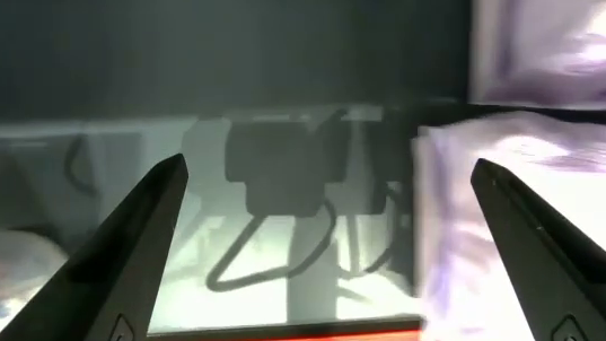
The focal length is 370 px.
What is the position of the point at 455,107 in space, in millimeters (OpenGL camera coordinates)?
(91, 37, -223)

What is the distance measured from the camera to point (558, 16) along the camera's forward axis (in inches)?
5.83

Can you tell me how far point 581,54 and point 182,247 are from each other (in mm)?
211

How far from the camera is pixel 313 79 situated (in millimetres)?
221

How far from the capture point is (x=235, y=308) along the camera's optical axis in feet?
0.701

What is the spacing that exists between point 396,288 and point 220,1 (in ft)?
0.655

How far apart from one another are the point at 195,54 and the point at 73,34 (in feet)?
0.239

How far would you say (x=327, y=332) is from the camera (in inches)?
8.49

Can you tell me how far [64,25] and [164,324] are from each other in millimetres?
186

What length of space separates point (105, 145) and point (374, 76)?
16.4 centimetres

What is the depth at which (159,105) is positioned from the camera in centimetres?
21.7

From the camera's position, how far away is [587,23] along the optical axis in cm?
14.0

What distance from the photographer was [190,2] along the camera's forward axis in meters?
0.219

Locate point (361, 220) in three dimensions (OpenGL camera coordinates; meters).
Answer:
(0.035, -0.030, -0.219)

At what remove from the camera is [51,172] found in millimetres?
215

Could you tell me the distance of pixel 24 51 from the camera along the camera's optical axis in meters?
0.218

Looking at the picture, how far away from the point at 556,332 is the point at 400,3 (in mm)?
197

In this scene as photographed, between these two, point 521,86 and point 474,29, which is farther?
point 474,29

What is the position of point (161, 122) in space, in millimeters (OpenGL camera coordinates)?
(-83, 28, -217)
